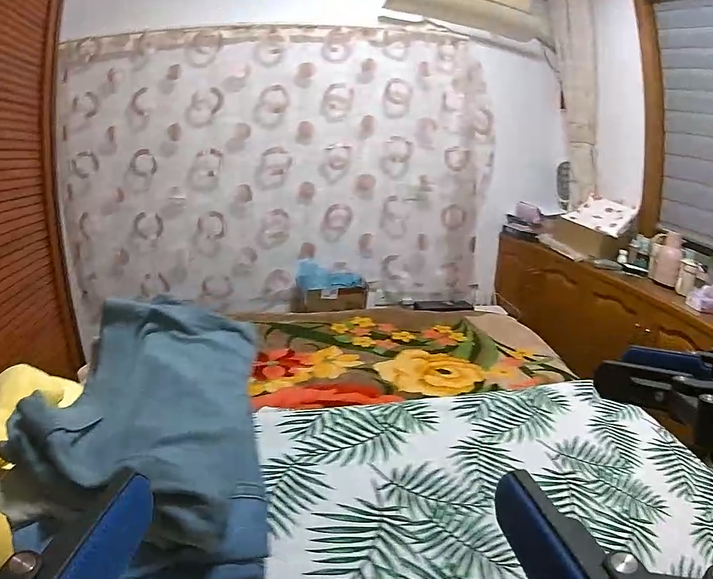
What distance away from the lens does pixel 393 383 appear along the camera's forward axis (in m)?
1.06

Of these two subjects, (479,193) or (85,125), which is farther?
(479,193)

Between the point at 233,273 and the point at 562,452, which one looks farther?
the point at 233,273

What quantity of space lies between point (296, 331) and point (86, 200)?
138.2 centimetres

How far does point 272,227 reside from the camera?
2058mm

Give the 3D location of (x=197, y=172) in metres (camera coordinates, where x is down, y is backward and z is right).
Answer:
(-0.602, -1.884, -0.763)

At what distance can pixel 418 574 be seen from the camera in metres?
0.24

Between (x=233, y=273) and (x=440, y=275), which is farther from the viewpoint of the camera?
(x=440, y=275)

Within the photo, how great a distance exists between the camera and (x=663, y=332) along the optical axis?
1265 mm

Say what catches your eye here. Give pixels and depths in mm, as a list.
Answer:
- blue pants (173, 447): 215 mm
- palm-leaf sheet (434, 514): 307 mm
- floral blanket (400, 360): 1195 mm
- wooden cabinet (633, 320): 1421 mm

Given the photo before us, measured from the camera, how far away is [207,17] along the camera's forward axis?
1.69 m

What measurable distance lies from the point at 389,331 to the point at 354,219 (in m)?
0.90

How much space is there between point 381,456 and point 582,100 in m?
2.31

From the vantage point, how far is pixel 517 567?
0.815ft

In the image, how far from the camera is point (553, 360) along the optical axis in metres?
1.29

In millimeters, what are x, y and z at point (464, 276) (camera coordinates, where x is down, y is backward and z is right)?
(-89, -2327, 620)

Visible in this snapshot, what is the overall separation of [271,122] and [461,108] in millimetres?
1018

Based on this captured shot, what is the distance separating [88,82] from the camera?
1593mm
